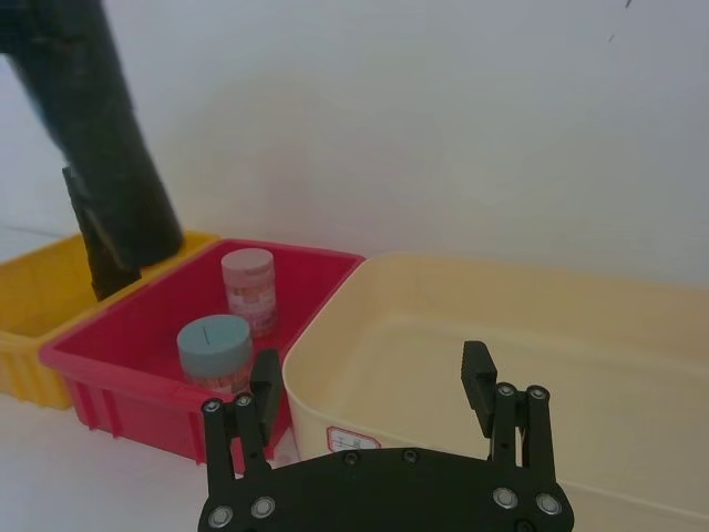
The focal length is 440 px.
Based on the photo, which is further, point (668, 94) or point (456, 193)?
point (456, 193)

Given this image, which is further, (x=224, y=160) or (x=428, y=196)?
(x=224, y=160)

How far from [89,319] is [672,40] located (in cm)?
51.5

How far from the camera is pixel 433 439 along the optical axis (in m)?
0.328

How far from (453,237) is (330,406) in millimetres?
232

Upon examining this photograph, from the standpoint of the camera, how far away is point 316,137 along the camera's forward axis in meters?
0.487

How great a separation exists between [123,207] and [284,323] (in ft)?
0.764

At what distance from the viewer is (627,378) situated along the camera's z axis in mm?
381

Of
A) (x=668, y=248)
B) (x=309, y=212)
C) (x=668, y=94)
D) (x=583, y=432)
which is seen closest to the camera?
(x=583, y=432)

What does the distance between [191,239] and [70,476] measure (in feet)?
0.916

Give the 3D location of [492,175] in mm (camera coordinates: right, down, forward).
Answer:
(138, -92, 442)

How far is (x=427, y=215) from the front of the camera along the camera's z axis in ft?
1.582

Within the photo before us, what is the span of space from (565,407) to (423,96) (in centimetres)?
31.2

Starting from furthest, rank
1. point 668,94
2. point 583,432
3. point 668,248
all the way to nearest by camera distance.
1. point 668,248
2. point 668,94
3. point 583,432

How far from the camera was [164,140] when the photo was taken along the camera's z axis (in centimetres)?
55.2

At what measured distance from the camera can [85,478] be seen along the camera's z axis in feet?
0.966

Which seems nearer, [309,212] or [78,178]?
[78,178]

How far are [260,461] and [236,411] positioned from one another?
0.023m

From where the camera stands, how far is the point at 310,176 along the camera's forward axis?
50.8 cm

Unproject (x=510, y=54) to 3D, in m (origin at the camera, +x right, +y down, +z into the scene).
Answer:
(0.139, -0.191, 0.390)

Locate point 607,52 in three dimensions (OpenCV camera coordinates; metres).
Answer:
(0.212, -0.180, 0.363)

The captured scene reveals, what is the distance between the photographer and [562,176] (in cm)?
42.0

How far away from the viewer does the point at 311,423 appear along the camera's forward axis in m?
0.247
